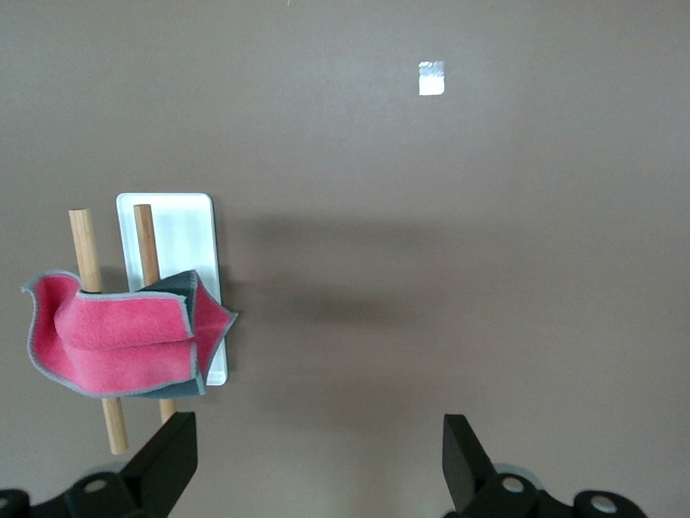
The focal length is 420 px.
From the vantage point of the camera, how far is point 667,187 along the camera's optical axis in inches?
17.91

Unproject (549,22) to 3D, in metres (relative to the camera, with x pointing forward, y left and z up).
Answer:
(0.414, -0.201, 0.241)

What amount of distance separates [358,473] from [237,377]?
213 mm

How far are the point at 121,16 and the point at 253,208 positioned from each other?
9.14 inches

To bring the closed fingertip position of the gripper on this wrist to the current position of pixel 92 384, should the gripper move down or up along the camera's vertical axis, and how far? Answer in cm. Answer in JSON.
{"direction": "down", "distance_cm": 4.7}

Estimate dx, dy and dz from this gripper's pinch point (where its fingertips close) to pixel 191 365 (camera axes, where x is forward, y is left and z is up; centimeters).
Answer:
(23.2, 13.9, -3.4)

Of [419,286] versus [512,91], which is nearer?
[512,91]

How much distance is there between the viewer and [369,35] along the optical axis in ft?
1.38

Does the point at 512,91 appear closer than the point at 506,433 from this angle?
Yes

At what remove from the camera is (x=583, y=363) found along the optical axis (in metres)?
0.52

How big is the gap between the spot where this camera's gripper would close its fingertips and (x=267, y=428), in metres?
0.43

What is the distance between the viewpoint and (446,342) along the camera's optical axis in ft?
1.68

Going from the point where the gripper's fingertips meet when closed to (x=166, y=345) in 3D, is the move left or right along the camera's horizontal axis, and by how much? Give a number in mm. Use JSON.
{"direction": "left", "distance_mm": 157}

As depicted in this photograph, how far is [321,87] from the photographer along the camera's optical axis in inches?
17.16

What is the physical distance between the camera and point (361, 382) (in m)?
0.53

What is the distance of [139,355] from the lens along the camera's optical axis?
0.38 m

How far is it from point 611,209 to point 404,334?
0.894ft

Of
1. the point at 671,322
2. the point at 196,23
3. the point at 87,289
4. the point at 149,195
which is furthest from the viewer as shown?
the point at 671,322

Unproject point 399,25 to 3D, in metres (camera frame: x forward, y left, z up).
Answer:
(0.418, -0.051, 0.240)

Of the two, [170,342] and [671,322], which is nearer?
[170,342]

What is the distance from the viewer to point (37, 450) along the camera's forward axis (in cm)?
57.0

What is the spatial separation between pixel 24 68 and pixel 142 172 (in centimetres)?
15.5

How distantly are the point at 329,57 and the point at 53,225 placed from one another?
36.9cm

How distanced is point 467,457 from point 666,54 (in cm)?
49.5

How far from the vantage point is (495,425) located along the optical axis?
54.2 cm

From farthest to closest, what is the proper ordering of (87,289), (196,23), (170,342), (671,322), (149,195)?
(671,322) → (149,195) → (196,23) → (170,342) → (87,289)

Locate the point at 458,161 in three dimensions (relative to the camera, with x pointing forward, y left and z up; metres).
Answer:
(0.453, -0.120, 0.111)
